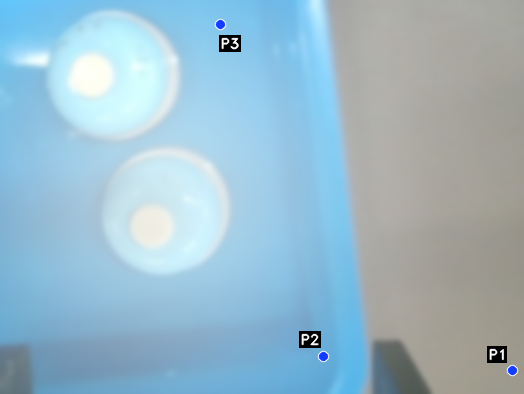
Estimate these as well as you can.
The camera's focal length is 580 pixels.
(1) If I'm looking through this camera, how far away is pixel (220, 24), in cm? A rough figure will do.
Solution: 29cm.
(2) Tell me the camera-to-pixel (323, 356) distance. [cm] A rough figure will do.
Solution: 30cm.
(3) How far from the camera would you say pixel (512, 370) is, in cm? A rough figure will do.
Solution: 32cm.
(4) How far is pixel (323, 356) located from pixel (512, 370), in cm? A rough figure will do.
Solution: 10cm.
